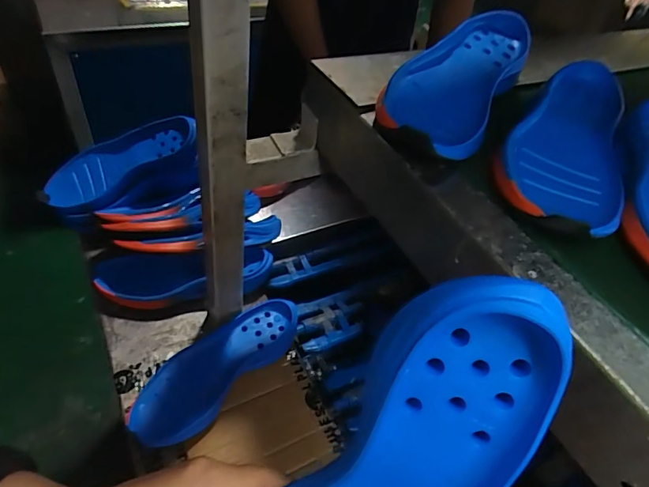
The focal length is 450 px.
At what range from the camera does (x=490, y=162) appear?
1.202 feet

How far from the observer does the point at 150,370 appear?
612mm

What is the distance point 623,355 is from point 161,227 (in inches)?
22.93

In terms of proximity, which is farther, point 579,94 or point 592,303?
point 579,94

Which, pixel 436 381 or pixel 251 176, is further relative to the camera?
pixel 251 176

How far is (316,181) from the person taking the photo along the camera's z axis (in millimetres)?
916

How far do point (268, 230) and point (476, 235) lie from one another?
457mm

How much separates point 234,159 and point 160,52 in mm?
1128

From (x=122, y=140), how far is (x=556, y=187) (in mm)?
670

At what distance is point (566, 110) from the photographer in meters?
0.409

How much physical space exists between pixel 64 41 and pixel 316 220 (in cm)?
104.1

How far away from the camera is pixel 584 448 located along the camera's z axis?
0.944 ft

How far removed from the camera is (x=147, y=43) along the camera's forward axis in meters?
1.358

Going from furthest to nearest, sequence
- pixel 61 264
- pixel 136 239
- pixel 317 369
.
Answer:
pixel 61 264 → pixel 317 369 → pixel 136 239

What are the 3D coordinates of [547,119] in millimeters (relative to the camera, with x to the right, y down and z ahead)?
(196, -109, 395)

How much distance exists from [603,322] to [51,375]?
1.537 m

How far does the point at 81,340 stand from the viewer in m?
1.435

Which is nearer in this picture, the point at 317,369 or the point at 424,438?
the point at 424,438

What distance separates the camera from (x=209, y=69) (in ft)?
1.254

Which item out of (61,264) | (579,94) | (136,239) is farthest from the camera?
(61,264)

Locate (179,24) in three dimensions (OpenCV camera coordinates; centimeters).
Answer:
(-43.2, -65.1, 133.9)

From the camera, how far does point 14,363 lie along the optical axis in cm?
139.7

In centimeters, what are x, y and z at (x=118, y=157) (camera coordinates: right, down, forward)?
(-34.2, -14.2, 74.4)
